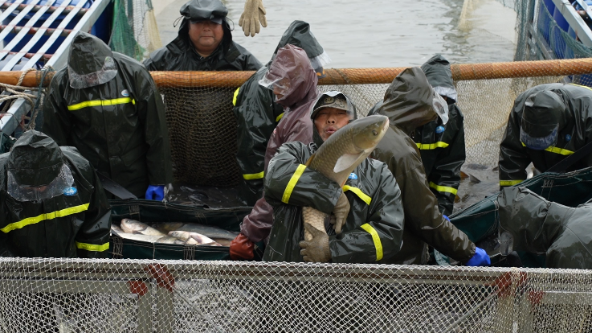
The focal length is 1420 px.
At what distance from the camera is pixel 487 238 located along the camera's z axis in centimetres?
1141

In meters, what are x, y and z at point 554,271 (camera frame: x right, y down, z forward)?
(1.14, 0.46, 6.25)

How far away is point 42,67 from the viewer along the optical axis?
1395 cm

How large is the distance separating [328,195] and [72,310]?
4.60ft

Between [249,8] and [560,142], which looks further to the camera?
[249,8]

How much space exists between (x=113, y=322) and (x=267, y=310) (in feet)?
2.28

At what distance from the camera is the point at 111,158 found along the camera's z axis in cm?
1180

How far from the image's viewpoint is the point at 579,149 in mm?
11032

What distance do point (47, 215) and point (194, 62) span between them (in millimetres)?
6053

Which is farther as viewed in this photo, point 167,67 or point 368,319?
point 167,67

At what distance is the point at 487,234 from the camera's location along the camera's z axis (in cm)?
1130

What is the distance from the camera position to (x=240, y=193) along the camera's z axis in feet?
43.9

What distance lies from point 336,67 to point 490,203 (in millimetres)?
17137

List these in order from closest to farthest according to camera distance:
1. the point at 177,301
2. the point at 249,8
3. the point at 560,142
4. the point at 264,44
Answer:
the point at 177,301 < the point at 560,142 < the point at 249,8 < the point at 264,44

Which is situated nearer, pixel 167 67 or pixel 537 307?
pixel 537 307

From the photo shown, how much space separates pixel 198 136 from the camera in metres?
14.2

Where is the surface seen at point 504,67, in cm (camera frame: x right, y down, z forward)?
(205, -98, 1400)

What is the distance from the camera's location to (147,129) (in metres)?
11.9

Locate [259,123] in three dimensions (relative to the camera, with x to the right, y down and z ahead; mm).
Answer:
(-310, -369, 12173)

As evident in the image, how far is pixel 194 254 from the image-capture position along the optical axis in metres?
10.3

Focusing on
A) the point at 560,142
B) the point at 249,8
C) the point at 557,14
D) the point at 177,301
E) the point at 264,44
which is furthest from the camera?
the point at 264,44

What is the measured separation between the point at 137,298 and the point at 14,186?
2191 mm

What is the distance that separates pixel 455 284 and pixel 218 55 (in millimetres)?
8376
